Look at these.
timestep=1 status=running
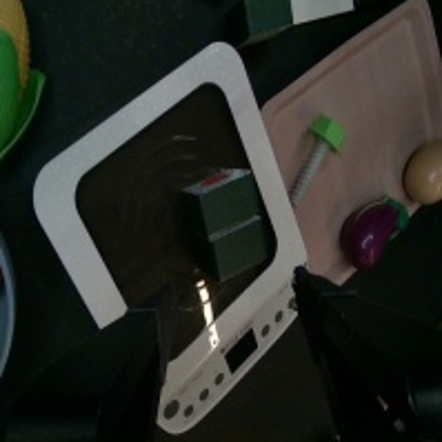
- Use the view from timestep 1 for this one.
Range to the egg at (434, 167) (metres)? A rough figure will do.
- roughly 0.33 m
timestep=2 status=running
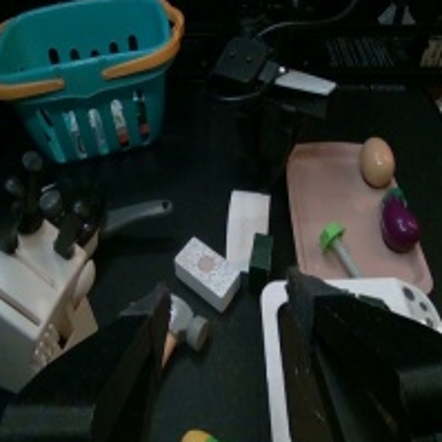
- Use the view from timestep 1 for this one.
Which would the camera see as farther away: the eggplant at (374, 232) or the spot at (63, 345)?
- the eggplant at (374, 232)
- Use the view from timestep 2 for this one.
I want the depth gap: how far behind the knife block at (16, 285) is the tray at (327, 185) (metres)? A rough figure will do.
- roughly 0.23 m
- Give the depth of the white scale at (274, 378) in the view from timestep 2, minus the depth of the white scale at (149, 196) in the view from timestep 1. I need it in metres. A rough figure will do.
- 0.06 m
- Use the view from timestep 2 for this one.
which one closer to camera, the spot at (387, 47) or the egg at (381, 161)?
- the egg at (381, 161)
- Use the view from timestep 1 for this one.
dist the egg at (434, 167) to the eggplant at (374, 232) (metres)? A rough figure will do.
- roughly 0.09 m
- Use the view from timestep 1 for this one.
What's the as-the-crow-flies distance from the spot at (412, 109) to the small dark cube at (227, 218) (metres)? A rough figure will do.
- roughly 0.24 m
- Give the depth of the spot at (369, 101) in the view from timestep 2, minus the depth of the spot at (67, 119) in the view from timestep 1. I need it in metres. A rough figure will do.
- 0.36 m
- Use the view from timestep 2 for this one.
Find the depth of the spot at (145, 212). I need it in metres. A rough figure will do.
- roughly 0.41 m
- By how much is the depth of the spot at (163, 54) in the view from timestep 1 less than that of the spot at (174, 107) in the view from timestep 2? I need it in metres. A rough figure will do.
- 0.34 m
